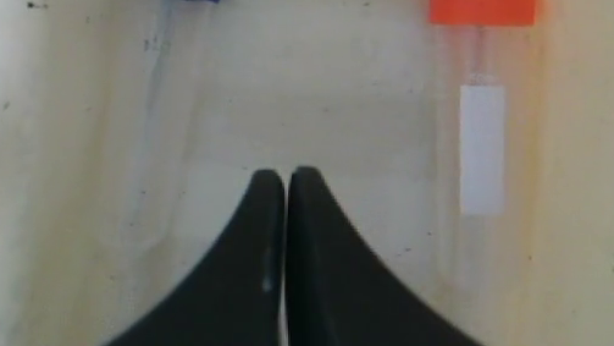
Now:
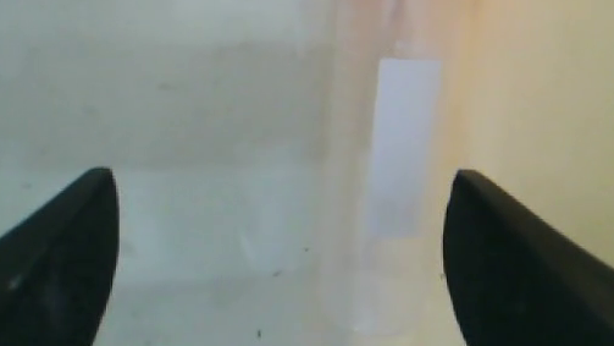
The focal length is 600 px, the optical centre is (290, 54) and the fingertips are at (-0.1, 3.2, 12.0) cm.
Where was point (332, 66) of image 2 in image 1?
[432, 94]
